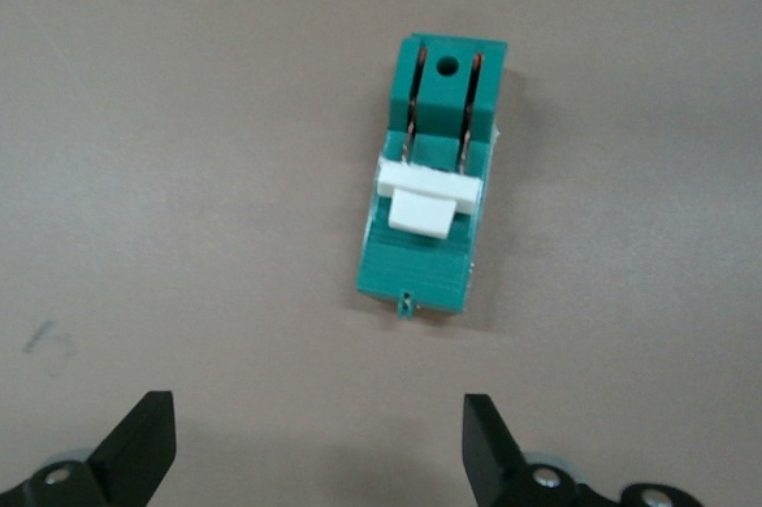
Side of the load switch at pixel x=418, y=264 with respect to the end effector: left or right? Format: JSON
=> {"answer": "right"}
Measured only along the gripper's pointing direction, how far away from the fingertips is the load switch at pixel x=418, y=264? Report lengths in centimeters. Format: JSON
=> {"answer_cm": 3.8}
